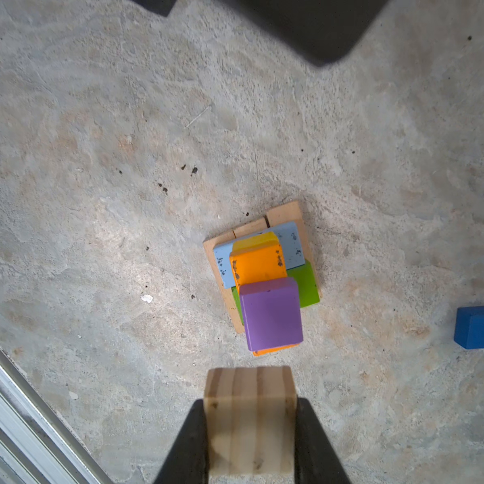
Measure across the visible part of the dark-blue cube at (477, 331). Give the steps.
Real size ≈ 3.4 cm
Opposite edges: (476, 348), (481, 306)
Apparent size = √((481 - 476)² + (348 - 306)²) = 42 px
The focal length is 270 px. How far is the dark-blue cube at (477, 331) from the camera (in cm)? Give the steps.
Distance = focal length · real size / apparent size = 270 · 3.4 / 42 = 21.9 cm
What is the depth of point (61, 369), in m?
0.23
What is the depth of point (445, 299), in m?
0.24
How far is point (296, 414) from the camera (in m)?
0.09
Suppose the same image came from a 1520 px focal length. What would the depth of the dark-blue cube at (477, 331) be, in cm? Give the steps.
Distance = focal length · real size / apparent size = 1520 · 3.4 / 42 = 123.0 cm
